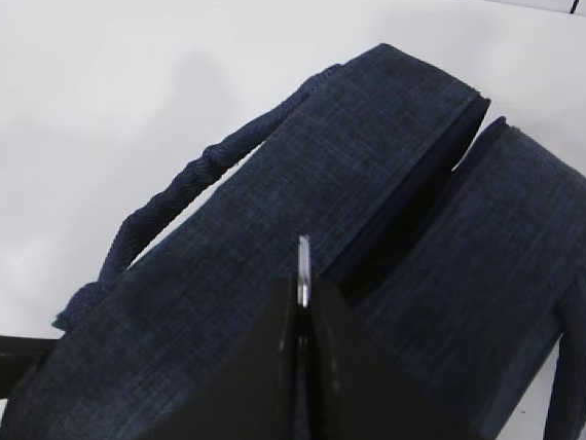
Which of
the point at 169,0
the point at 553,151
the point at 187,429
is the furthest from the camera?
the point at 169,0

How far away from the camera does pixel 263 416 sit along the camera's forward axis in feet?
0.222

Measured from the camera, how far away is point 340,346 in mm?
86

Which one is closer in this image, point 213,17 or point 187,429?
point 187,429

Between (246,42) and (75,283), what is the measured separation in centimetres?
25.6

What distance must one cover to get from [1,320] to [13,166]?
0.460 feet

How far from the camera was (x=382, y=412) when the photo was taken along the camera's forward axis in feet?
0.223

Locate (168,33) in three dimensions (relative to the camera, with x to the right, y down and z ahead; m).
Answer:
(-0.121, -0.181, 0.491)

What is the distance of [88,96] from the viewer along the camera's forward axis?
18.56 inches

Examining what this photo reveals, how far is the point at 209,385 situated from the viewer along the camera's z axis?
77 millimetres

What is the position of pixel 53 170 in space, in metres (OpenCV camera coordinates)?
(-0.205, -0.043, 0.440)

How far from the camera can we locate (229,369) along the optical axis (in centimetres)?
8.1

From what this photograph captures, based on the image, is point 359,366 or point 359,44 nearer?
point 359,366

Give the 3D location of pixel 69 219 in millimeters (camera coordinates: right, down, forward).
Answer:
(-180, -1, 415)

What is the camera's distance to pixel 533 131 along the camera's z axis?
1.225 ft

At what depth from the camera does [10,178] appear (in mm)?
444

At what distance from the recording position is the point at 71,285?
388 millimetres

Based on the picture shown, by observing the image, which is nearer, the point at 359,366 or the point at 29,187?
the point at 359,366

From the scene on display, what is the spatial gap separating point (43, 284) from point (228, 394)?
1.204 ft

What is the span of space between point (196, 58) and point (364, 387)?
443 millimetres

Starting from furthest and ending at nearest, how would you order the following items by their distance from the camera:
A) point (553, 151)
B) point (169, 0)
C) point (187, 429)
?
point (169, 0), point (553, 151), point (187, 429)

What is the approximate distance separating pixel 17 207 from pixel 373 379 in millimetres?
428

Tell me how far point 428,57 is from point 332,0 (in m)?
0.115
